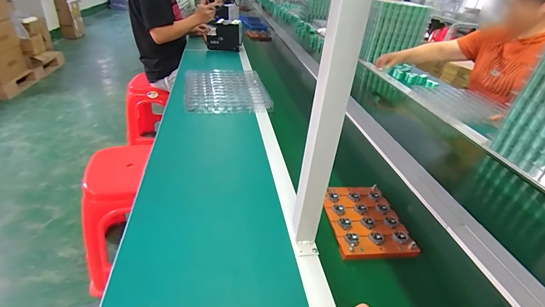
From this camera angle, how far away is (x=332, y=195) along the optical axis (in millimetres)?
660

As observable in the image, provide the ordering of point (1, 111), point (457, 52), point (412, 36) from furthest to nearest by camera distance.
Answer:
point (1, 111) > point (412, 36) > point (457, 52)

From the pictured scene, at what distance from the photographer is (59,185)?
163.2 cm

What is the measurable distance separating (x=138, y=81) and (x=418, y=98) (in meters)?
1.492

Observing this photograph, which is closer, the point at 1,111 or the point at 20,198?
the point at 20,198

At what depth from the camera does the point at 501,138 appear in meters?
0.921

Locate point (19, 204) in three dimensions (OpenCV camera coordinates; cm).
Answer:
(-132.4, 26.8, 154.3)

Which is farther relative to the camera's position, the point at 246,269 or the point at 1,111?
the point at 1,111

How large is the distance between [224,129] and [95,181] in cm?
52.8

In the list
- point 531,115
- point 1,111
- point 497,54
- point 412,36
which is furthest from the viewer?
point 1,111

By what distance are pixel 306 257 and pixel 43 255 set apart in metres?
1.300

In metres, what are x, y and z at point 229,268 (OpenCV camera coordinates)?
(-0.094, 0.253, 0.650)

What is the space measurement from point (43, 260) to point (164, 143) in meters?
0.916

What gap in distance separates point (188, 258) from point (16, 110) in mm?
2267

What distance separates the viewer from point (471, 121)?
1.215 meters

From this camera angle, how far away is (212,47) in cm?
171.6

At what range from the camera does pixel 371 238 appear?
1.869ft

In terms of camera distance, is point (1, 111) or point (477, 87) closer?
point (477, 87)

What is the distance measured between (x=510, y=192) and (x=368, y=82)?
3.982ft

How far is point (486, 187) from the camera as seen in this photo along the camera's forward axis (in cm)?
97.1

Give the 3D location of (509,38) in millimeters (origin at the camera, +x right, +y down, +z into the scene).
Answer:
(1026, -497, 1279)

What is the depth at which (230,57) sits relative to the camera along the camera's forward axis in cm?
169.5

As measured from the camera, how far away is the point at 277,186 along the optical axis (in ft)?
2.432
